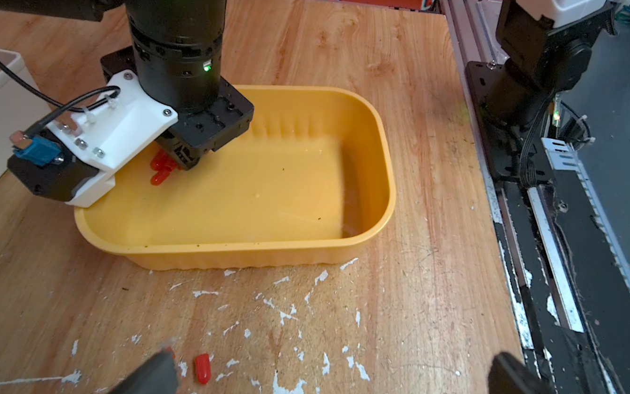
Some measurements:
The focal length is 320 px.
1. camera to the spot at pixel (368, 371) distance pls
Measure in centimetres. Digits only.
24.8
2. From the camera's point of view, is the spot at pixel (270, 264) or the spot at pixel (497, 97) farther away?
spot at pixel (497, 97)
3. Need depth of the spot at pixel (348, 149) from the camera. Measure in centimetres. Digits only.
35.2
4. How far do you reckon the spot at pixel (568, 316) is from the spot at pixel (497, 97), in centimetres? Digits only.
23.5
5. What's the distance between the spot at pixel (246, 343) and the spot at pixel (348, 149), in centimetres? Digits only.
20.6
